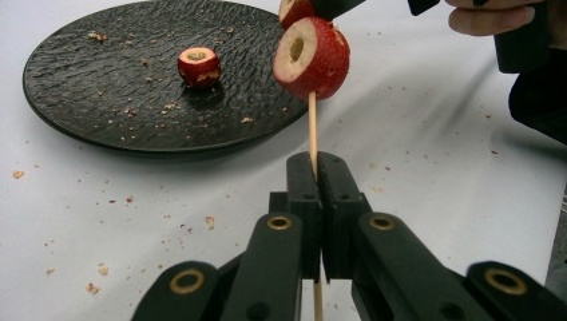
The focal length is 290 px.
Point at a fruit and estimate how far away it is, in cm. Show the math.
Position in the image: (197, 60)
Edges: (178, 67), (219, 67)
Size in the image = 219 - 178 = 41 px
Physical size ~ 2.8 cm
Depth = focal length * physical size / size in the image = 290 * 2.8 / 41 = 19.8 cm
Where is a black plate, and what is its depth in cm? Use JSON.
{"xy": [115, 99], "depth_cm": 19.0}
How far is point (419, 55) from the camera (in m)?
0.302
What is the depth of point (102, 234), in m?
0.142
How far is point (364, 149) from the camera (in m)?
0.201
